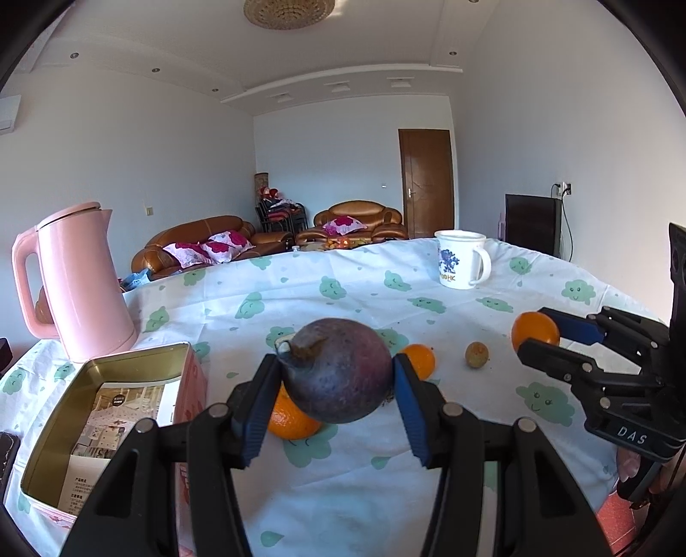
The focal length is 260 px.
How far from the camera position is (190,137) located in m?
2.664

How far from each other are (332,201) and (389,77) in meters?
2.344

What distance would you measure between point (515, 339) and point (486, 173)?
345.6 centimetres

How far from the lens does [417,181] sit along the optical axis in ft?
13.002

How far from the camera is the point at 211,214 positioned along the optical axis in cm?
329.3

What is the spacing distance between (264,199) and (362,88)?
2504 mm

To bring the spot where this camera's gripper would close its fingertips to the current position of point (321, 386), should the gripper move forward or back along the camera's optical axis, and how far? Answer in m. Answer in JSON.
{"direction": "back", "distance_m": 0.033}

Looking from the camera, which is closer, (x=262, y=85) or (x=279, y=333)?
(x=279, y=333)

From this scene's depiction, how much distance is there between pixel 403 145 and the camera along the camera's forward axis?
12.404ft

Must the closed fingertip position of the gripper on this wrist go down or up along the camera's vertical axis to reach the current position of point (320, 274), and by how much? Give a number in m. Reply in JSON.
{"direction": "up", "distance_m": 0.068}

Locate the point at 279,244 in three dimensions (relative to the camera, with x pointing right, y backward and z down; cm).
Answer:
(-73.8, -334.3, -63.1)

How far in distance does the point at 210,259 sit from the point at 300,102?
3.383 metres

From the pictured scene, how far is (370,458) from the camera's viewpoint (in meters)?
0.155

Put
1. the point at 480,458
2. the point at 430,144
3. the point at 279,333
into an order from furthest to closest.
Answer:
the point at 430,144 > the point at 279,333 > the point at 480,458

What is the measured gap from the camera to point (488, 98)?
200.7cm

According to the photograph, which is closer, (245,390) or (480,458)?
(480,458)

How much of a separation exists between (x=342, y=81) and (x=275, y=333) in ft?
13.677

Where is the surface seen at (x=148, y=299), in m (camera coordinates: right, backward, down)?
(-0.344, -0.395, 0.012)

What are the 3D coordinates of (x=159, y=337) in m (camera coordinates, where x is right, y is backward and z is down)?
(-0.266, -0.329, 0.068)

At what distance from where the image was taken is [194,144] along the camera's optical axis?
9.125 feet

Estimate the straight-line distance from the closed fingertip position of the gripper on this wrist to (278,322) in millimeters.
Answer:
248

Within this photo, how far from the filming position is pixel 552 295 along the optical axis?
339 millimetres

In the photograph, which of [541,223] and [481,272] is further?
[541,223]

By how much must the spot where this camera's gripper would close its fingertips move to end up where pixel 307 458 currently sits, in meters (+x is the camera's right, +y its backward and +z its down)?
(-0.020, -0.028, 0.082)

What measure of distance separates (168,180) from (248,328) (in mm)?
3164

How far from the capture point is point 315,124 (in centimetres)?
389.1

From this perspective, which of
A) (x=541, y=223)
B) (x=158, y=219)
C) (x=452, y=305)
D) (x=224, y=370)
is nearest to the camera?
(x=224, y=370)
